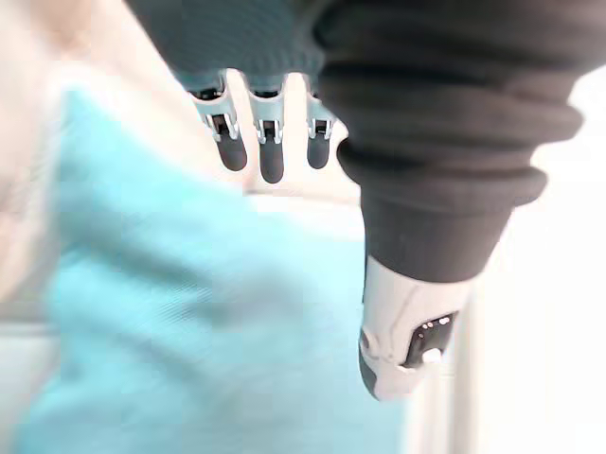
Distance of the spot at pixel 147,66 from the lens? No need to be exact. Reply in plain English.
20 cm from the camera.

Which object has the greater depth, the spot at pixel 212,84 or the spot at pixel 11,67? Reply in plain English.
The more distant is the spot at pixel 11,67.

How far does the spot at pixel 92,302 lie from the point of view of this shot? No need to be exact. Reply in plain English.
That's 16 cm.

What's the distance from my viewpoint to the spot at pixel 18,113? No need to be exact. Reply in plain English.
About 14 cm.

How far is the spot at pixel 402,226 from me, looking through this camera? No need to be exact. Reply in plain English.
Around 6 cm.

